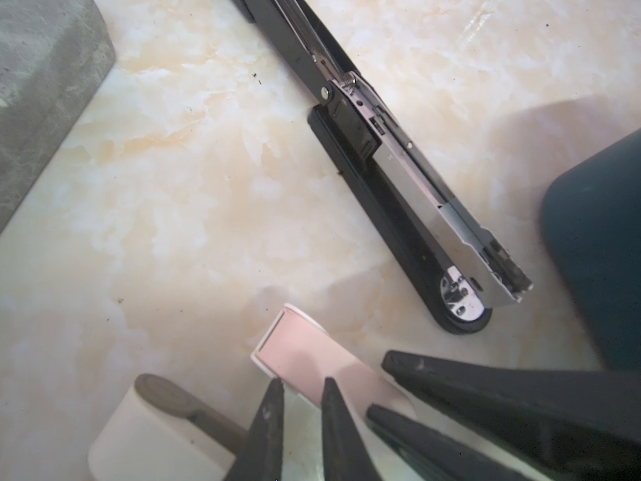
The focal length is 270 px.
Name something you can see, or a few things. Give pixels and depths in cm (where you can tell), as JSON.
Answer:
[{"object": "stapler", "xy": [404, 166], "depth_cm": 14.2}, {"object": "table", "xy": [175, 187], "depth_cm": 13.9}, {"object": "dark blue tray", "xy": [633, 249]}]

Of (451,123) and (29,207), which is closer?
(29,207)

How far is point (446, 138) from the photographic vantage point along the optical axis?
195 mm

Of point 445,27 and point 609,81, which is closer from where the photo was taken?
point 445,27

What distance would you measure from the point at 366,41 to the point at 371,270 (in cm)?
16.1

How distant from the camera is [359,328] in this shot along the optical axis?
0.472ft

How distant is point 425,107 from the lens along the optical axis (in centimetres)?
19.9

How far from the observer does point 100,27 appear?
0.129 metres

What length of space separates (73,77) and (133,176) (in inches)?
1.99

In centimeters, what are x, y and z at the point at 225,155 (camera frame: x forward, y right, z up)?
(15.1, -5.5, 4.6)

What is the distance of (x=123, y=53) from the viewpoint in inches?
5.97

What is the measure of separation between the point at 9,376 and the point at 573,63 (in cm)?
43.1

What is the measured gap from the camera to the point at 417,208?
144mm

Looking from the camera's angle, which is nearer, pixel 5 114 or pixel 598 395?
pixel 598 395

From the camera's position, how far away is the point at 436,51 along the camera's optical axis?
0.217 meters

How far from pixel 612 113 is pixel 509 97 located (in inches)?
3.97

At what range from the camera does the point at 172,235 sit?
0.434 ft

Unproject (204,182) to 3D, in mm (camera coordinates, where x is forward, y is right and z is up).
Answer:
(144, -65, 30)
